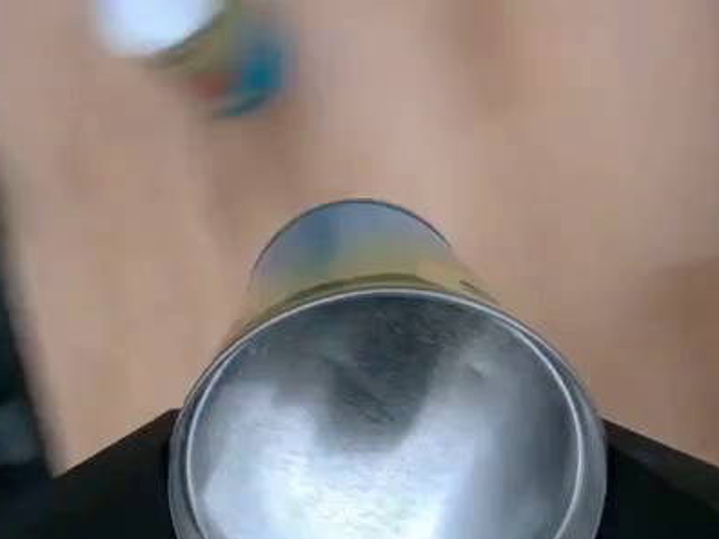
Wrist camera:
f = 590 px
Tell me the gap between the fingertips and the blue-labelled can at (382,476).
23 mm
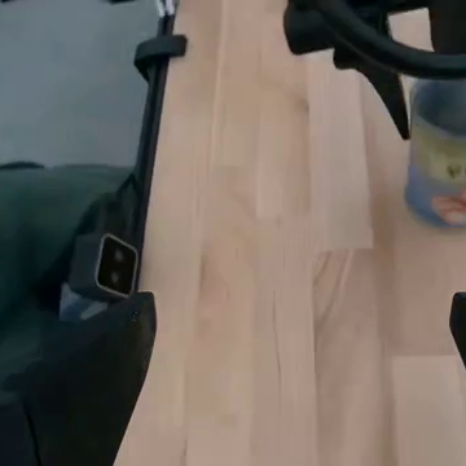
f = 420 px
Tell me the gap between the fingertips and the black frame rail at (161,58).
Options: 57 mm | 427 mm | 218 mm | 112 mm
427 mm
